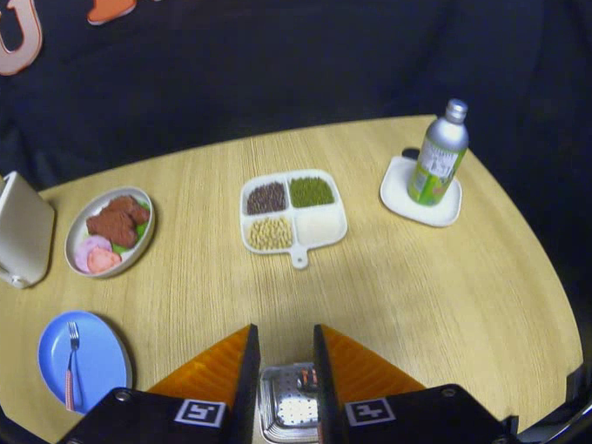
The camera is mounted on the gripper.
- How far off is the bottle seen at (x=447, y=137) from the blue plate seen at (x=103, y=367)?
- 57.9 cm
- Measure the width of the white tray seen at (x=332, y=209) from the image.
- 15.6 cm
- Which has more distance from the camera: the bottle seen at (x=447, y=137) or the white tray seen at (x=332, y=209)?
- the white tray
